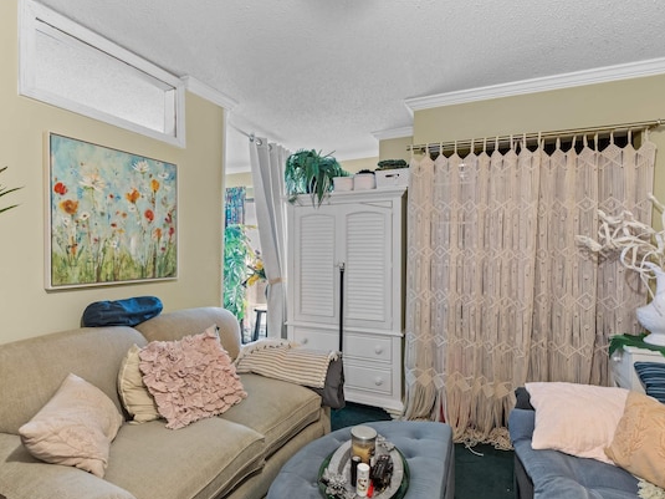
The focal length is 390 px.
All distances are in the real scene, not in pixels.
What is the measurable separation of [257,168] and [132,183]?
1.49 m

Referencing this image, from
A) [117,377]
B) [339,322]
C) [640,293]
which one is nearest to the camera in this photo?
[117,377]

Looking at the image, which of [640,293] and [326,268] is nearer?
[640,293]

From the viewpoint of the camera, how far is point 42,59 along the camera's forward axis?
7.11 feet

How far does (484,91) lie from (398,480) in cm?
259

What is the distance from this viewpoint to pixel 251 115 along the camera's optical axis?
3.30 meters

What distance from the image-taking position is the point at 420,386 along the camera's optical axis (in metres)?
2.98

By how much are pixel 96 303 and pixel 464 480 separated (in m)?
2.28

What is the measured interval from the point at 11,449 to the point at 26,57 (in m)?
1.70

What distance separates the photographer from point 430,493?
142 cm

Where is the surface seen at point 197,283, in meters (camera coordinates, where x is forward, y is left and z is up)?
(2.82, 1.00, -0.25)

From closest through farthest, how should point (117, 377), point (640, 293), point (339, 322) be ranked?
1. point (117, 377)
2. point (640, 293)
3. point (339, 322)

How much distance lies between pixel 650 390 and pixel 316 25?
2.44 metres

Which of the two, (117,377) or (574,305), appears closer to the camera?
(117,377)

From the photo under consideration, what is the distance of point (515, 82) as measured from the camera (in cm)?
277

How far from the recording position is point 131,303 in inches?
85.6

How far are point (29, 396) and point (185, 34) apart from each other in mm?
1910

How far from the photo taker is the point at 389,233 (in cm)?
317

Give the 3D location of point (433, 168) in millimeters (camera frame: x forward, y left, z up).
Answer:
(2998, -755, 609)

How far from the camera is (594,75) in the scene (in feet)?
8.57

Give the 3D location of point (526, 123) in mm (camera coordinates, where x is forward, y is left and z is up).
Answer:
(2823, -1357, 881)

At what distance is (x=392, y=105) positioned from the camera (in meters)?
3.14

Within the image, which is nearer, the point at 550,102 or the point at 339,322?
the point at 550,102
